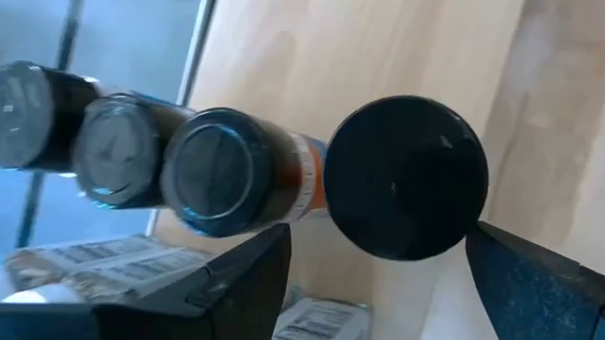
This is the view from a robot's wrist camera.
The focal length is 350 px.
Q: If the wrist camera were rolled a half turn about its viewing axis before the shot, which side of the black lid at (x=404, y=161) would the black-lidded jar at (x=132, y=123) appear on, right or left? Answer in JSON.
A: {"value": "right"}
Q: If a tracker's offset is estimated x minus true x (rightward positive), and it put the estimate on the black-lidded jar when the truth was the black lid, is the offset negative or positive? Answer in JSON.
A: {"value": "negative"}
